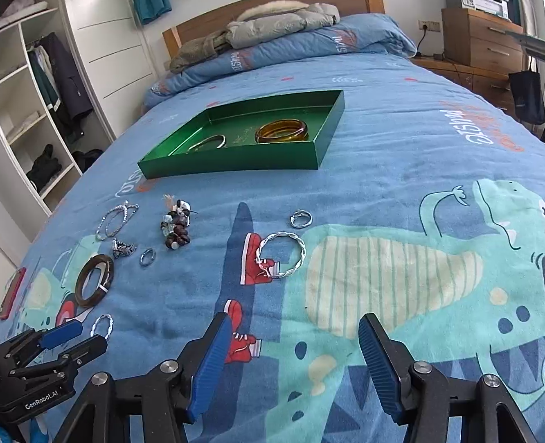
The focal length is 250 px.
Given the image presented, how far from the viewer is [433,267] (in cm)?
15.1

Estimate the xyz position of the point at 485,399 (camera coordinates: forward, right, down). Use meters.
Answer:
(0.040, 0.063, 0.052)

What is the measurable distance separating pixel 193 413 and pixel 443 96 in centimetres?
61.5

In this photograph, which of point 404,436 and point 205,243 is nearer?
point 404,436

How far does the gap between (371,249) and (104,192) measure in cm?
51.6

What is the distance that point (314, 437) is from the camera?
104mm

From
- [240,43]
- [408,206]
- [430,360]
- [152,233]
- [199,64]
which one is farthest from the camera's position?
[199,64]

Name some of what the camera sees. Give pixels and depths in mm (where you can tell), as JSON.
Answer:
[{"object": "amber bangle", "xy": [284, 131]}, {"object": "twisted silver bangle", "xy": [101, 325]}, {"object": "thin bracelet", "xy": [206, 141]}, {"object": "green tray", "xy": [224, 161], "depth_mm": 310}, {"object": "small ring", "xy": [301, 218]}]

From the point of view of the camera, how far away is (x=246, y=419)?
119 mm

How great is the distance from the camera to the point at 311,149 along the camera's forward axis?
0.256m

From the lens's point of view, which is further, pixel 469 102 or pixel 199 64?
pixel 199 64

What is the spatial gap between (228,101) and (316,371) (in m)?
0.697

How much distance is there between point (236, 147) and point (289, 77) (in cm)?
63.1

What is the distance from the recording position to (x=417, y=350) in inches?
4.65

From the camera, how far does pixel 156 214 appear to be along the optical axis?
0.991 ft

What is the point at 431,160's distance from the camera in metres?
0.236

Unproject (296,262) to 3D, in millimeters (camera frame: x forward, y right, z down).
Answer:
(191, 18, 31)

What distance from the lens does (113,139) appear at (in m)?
1.384
